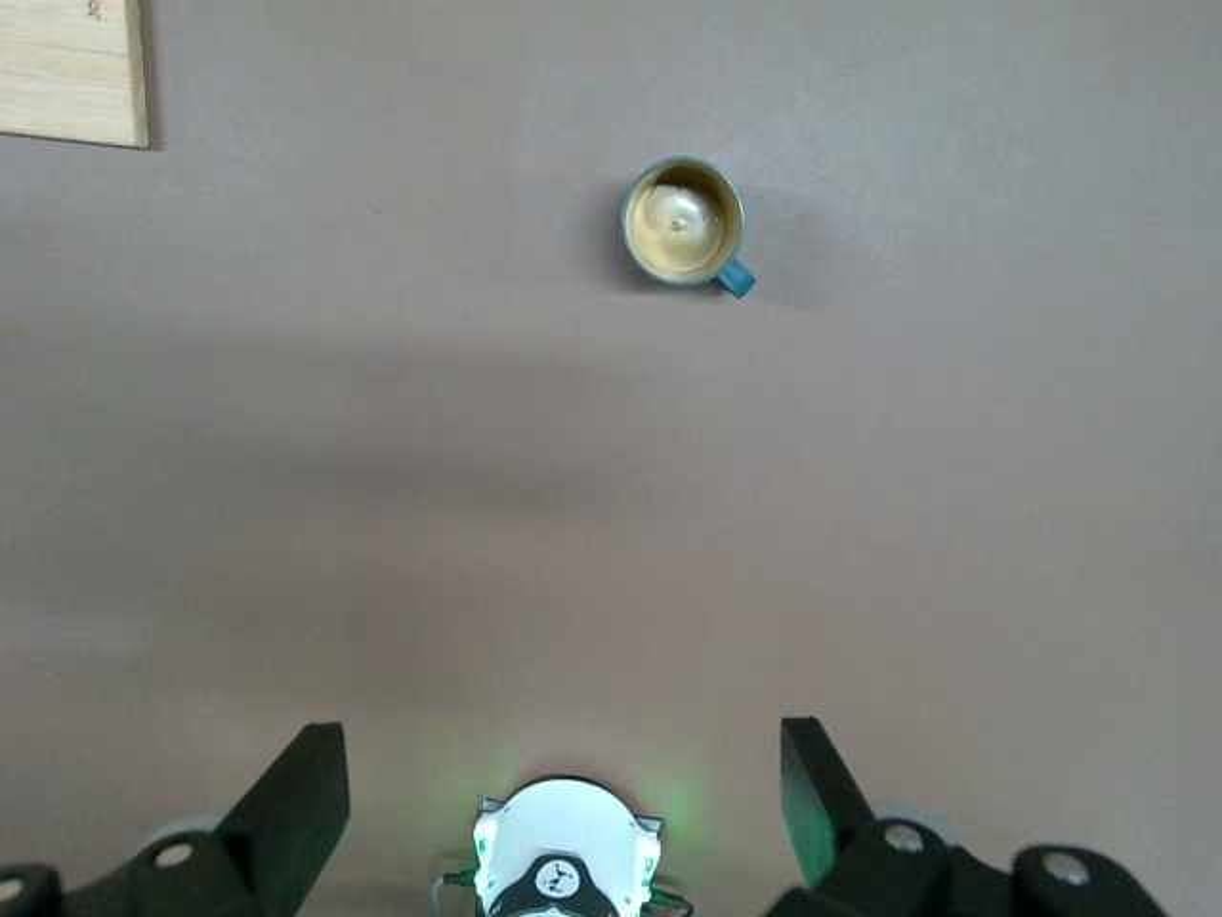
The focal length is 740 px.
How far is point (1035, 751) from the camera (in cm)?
69.3
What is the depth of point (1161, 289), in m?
0.570
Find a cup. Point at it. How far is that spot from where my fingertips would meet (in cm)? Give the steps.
Where the fingertips would meet: pixel (567, 730), depth ≈ 16.4 cm
Cup: pixel (680, 218), depth ≈ 57.7 cm
Forward = object depth − fingertip depth = 57.7 − 16.4 = 41.3 cm
Right of the fingertips ≈ 6.2 cm
Down from the fingertips ≈ -25.0 cm
Straight-line distance = √(forward² + right² + down²) = √(41.3² + 6.2² + (-25.0)²) = 48.7 cm
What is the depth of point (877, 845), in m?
0.104
